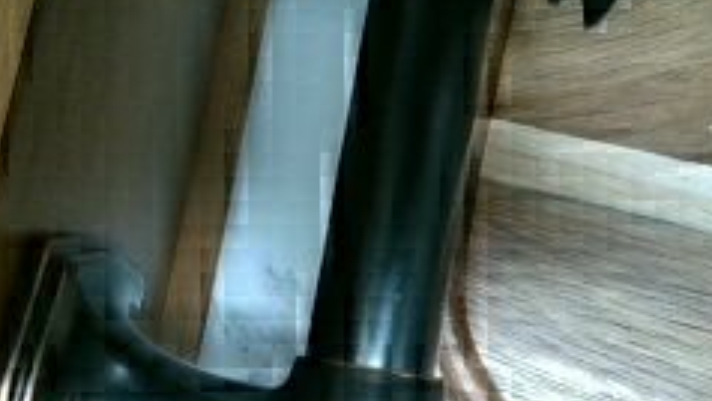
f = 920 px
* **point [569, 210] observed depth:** 197 mm
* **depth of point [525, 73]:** 202 mm
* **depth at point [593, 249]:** 196 mm
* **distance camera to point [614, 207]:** 197 mm
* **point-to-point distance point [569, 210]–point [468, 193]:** 22 mm
